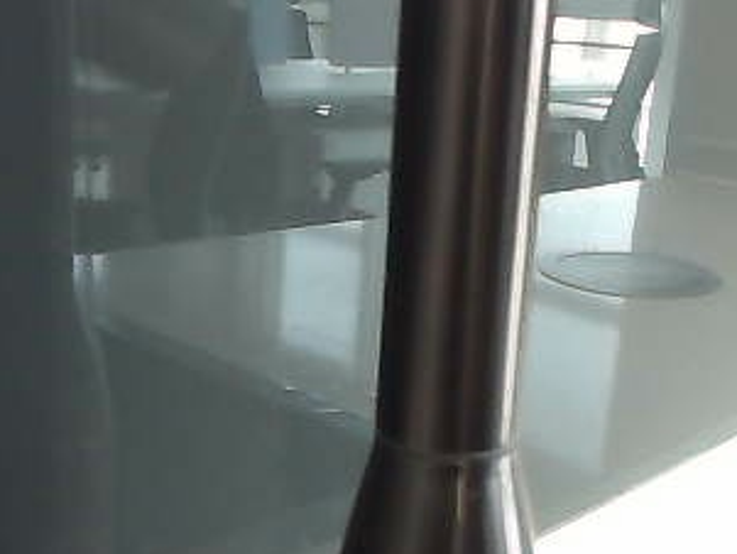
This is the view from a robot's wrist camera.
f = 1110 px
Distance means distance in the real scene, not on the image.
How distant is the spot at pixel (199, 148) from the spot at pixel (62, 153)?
2.9 cm.
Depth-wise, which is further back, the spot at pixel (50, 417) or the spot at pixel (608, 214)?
The spot at pixel (608, 214).
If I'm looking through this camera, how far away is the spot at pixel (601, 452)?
36.9 cm.
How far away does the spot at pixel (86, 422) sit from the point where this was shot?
22.4 cm.
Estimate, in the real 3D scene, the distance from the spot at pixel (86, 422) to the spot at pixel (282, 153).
6.8 cm.
